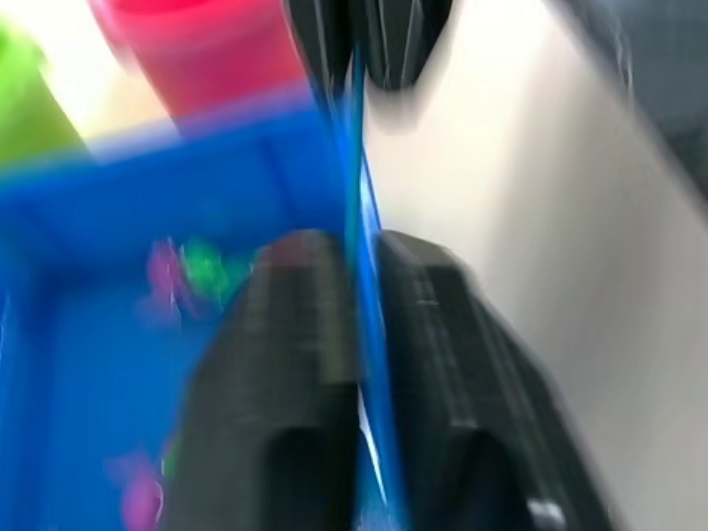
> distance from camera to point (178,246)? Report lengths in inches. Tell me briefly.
11.1 inches from the camera.
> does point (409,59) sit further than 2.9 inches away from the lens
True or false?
true
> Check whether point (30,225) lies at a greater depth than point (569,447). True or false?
true
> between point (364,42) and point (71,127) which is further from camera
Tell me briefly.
point (71,127)
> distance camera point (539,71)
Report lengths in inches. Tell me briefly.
About 14.7 inches.
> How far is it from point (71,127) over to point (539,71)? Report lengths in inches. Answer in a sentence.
They're about 11.0 inches apart.
